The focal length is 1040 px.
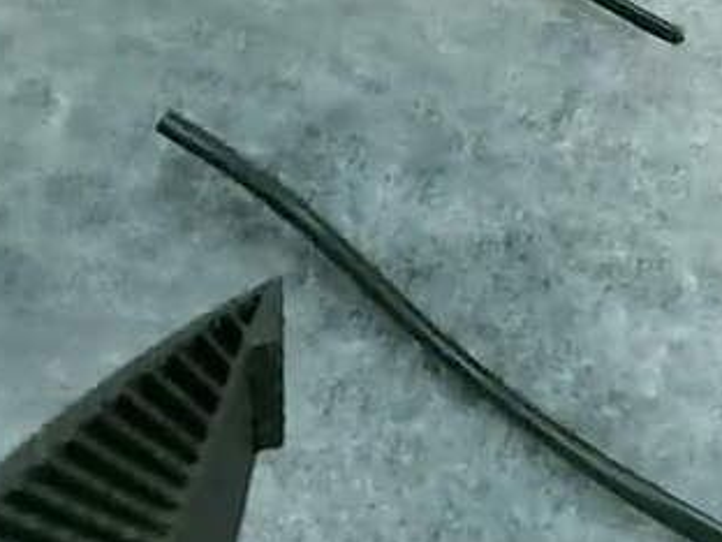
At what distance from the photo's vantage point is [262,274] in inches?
7.76

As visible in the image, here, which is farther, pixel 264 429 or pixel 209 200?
pixel 209 200

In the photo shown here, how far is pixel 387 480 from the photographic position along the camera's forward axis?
0.196 m

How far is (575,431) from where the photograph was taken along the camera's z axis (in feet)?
0.648

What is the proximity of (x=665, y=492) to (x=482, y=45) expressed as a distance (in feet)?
0.294

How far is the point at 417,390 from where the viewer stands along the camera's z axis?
197 mm

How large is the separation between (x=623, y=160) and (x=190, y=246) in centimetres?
8.4

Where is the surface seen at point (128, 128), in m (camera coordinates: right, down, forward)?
(-0.045, -0.027, 0.198)

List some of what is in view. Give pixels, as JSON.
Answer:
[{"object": "loose black cord", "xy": [378, 286]}]

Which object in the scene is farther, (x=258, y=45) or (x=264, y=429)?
(x=258, y=45)

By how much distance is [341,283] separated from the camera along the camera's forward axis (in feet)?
0.648

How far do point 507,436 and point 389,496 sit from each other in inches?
0.95

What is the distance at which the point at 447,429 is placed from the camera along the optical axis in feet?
0.645

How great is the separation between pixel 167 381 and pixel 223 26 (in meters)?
0.107

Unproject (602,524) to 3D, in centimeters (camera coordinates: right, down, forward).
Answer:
(4.4, 4.5, 19.6)

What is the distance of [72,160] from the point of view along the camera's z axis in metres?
0.198

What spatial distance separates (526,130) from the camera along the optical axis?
20.1cm
